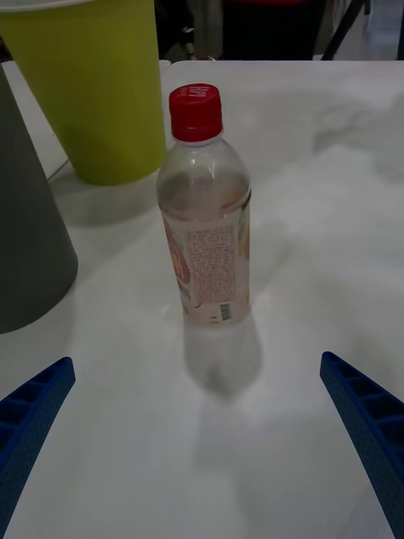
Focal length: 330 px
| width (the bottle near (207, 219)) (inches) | 2.5 |
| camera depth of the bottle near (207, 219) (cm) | 21.9 |
